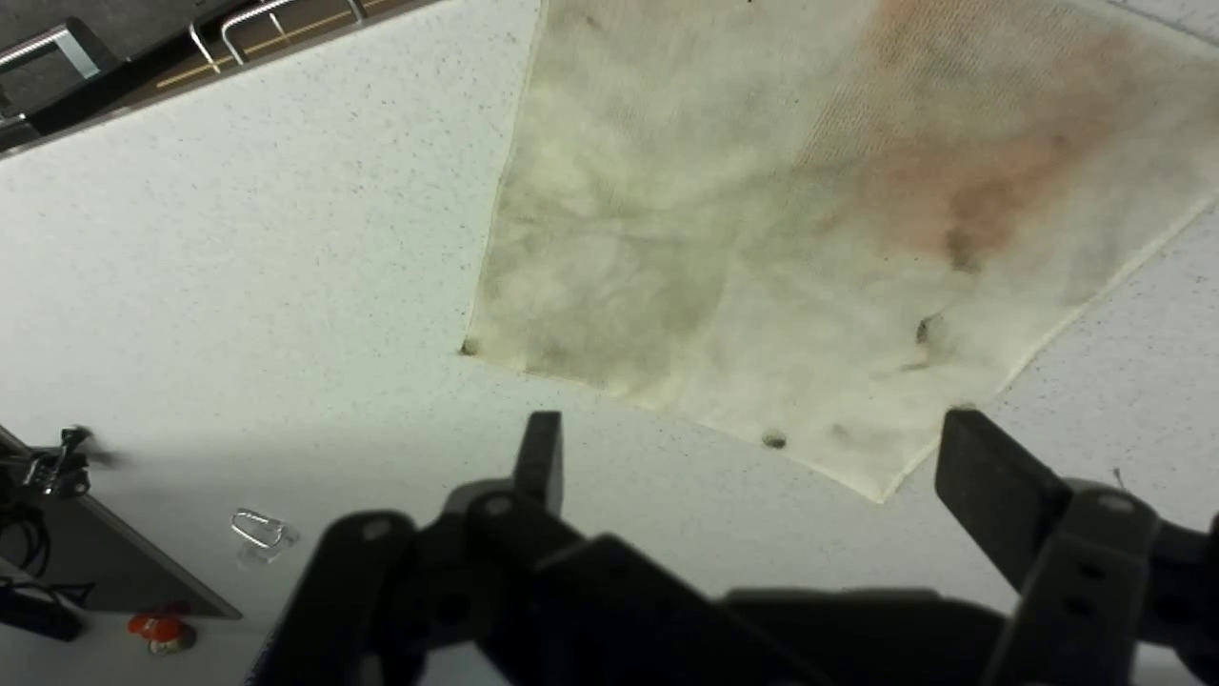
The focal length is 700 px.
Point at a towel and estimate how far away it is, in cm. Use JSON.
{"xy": [762, 210], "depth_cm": 33.9}
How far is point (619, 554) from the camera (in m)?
0.096
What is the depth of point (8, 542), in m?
0.871
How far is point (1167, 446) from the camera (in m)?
0.384
